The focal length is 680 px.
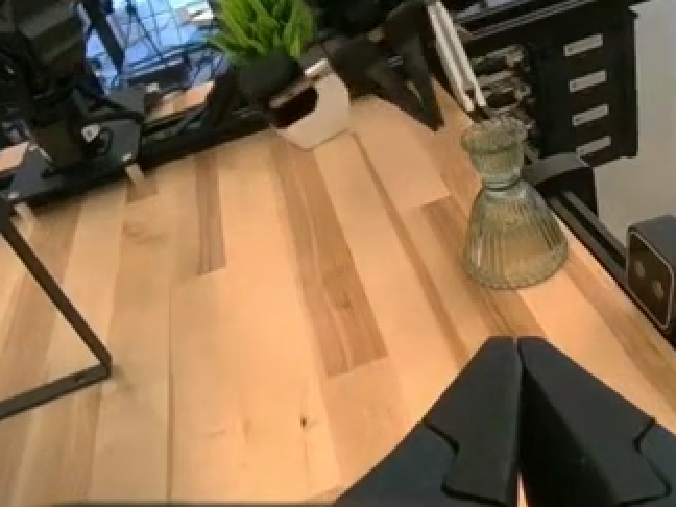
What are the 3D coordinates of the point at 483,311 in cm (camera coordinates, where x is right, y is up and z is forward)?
(9.7, -3.9, 44.4)

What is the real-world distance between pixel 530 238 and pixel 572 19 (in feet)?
1.550

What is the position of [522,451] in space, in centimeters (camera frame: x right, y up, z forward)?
(2.4, -2.6, 8.5)

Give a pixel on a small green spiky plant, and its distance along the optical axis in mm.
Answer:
(261, 7), 638 mm

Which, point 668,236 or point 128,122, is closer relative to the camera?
point 668,236

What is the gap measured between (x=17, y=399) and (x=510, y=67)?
62.5cm

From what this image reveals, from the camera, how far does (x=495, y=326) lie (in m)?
0.429

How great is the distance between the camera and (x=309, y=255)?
1.849 ft

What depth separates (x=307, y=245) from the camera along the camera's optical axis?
0.576 meters

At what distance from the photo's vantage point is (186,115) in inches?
32.56

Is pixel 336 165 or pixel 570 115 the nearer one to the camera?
pixel 336 165

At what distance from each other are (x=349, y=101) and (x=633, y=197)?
1.575 metres

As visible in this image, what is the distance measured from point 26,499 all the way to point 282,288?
211 millimetres

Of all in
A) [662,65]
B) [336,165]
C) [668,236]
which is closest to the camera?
[668,236]

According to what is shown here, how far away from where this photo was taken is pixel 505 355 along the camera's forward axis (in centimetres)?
9.5

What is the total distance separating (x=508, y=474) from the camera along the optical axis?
0.062 m

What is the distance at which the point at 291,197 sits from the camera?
0.653 m

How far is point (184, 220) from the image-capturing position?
67.5cm
